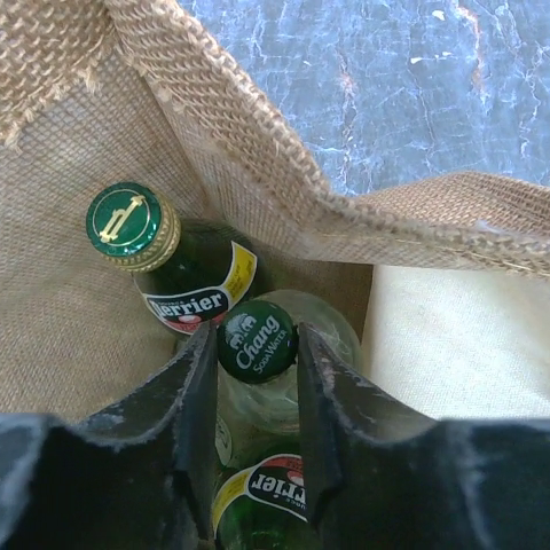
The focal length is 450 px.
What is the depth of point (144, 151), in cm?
13.5
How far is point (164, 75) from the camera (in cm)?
8.7
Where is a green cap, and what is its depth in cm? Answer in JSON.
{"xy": [256, 335], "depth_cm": 13.5}
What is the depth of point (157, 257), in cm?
13.7
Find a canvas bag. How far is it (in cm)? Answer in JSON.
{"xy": [32, 103], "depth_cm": 9.1}
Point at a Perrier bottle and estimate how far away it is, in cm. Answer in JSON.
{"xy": [195, 268], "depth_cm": 18.0}
